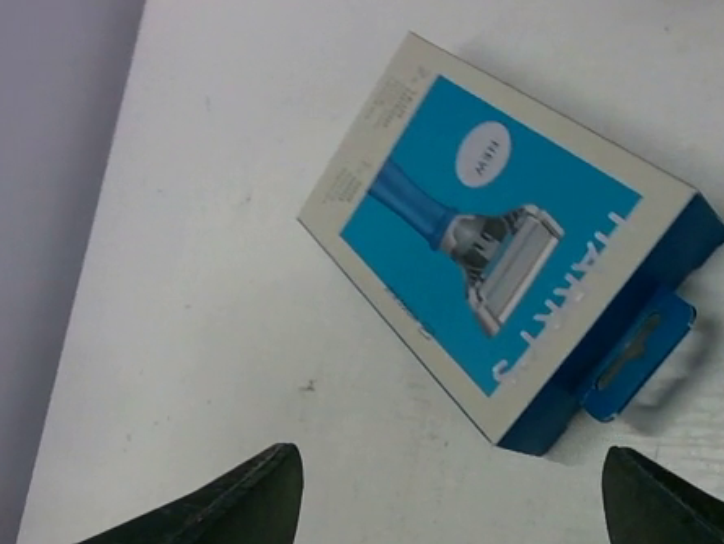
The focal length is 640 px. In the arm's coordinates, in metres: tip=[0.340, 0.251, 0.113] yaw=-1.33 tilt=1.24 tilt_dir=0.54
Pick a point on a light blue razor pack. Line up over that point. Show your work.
Light blue razor pack: pixel (523, 250)
Where the gripper would land: (645, 481)
Error right in the image ≈ -0.027 m
Error up in the image ≈ 0.087 m
Image right, in the arm's axes = (cos(yaw), sin(yaw)) = (cos(-1.33), sin(-1.33)) = (0.238, -0.971)
Image up, in the arm's axes = (-sin(yaw), cos(yaw)) = (0.971, 0.238)
Move = error right × image right + error up × image up = -0.027 × (0.238, -0.971) + 0.087 × (0.971, 0.238) = (0.078, 0.047) m
New position = tip + move = (0.340, 0.251) + (0.078, 0.047) = (0.418, 0.298) m
Distance to move = √(0.078² + 0.047²) = 0.091 m
Lined up to begin with (within 0.02 m)? 0.091 ≥ 0.02, so no
